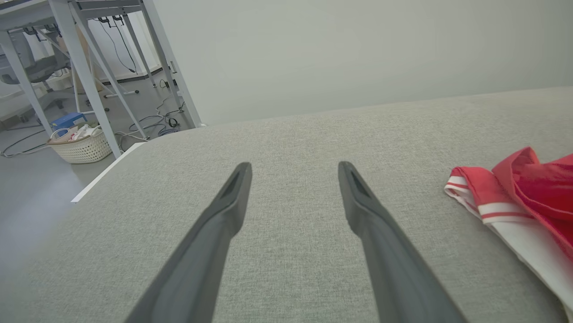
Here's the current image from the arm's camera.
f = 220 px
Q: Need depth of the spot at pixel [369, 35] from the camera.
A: 56.2 centimeters
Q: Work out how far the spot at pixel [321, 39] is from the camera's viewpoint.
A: 57.9 centimeters
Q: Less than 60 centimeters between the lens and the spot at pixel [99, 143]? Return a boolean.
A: false
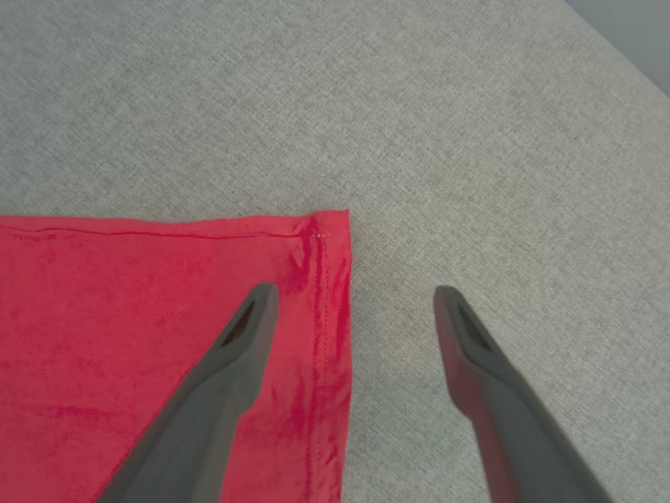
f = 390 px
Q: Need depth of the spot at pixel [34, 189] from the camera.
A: 18.2 centimeters
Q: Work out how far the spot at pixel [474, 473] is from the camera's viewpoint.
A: 19.3 centimeters
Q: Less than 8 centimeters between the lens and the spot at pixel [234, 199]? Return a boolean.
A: false
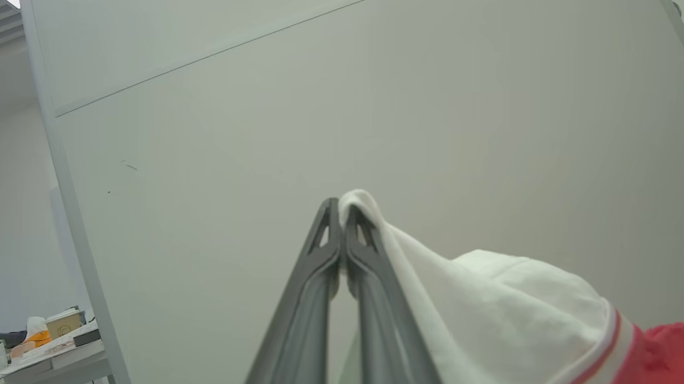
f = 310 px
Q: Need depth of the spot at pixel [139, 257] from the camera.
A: 52.6 centimeters
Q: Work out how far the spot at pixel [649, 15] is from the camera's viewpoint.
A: 55.0 centimeters
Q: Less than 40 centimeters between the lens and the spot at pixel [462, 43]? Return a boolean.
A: false
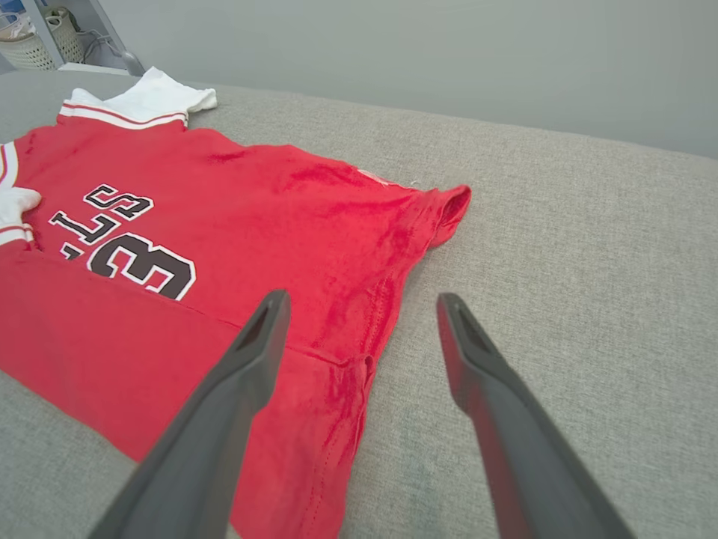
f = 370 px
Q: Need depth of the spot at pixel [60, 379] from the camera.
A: 21.7 centimeters
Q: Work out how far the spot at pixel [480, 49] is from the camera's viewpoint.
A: 46.2 centimeters
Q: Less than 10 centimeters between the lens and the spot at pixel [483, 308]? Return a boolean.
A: false
